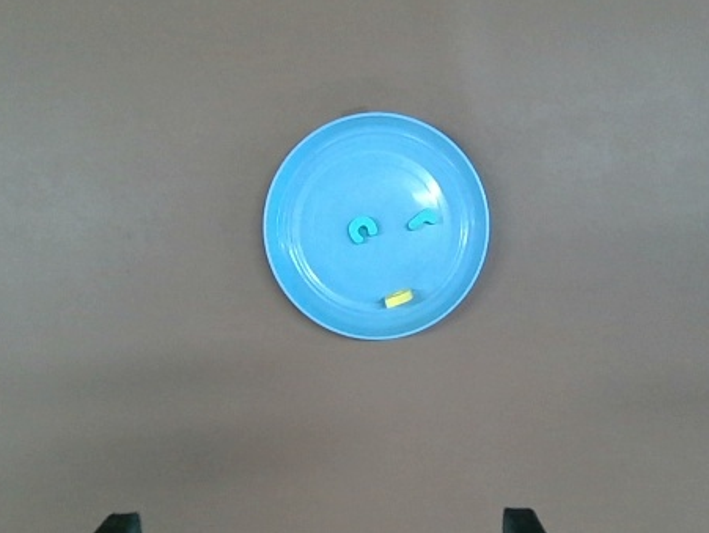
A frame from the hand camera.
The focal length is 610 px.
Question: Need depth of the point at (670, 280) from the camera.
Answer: 54.9 cm

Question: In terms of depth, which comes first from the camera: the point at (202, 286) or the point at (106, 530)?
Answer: The point at (106, 530)

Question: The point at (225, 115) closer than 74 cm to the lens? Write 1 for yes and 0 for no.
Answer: 1

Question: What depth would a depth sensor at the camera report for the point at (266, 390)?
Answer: 57.0 cm

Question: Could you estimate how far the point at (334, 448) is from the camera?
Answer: 56.9 cm

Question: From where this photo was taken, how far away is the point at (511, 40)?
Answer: 54.5 cm

